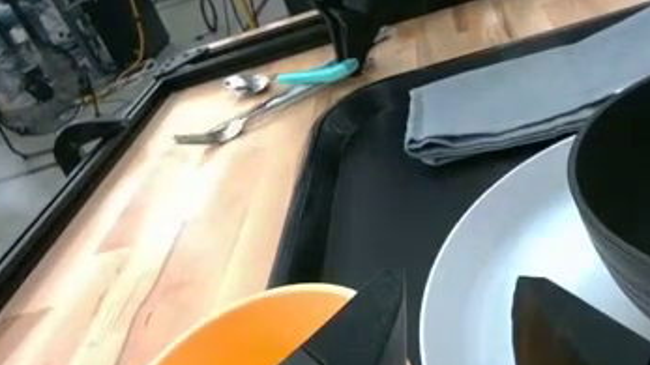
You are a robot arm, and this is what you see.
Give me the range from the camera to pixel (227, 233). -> 43.5 centimetres
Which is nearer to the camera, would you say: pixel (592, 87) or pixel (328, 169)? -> pixel (592, 87)
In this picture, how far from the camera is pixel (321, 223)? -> 38.8 centimetres
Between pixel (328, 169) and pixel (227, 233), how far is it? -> 8.3 centimetres
